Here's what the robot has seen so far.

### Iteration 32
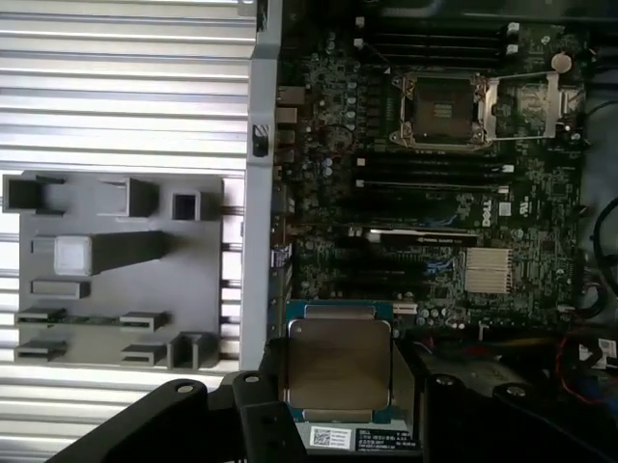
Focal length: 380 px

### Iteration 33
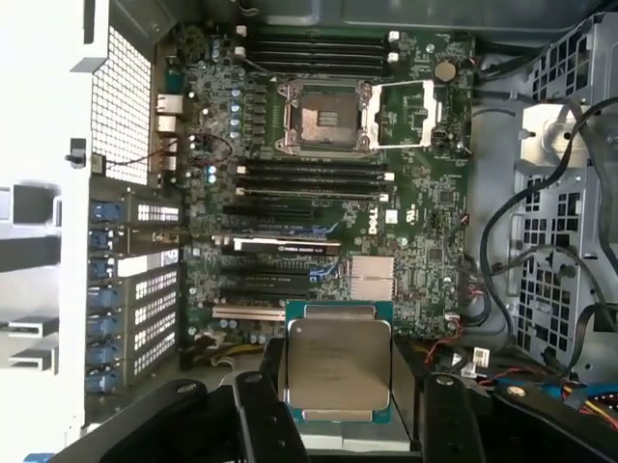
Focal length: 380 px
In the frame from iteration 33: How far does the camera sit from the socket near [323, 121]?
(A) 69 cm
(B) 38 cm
(B)
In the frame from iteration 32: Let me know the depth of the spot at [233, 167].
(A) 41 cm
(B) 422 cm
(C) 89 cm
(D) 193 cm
(A)
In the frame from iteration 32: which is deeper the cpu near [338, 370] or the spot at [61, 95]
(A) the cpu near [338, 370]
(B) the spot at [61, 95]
(B)
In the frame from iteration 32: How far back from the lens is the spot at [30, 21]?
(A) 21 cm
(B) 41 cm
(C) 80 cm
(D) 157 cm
(B)
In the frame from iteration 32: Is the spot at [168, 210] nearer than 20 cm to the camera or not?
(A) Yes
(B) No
(B)
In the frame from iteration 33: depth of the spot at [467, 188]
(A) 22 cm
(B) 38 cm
(B)
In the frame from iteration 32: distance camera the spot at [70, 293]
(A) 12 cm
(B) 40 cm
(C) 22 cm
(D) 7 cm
(B)
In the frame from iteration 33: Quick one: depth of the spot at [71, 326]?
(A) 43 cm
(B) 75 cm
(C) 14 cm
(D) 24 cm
(D)
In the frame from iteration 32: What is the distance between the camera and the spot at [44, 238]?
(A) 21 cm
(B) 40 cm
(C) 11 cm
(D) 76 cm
(B)
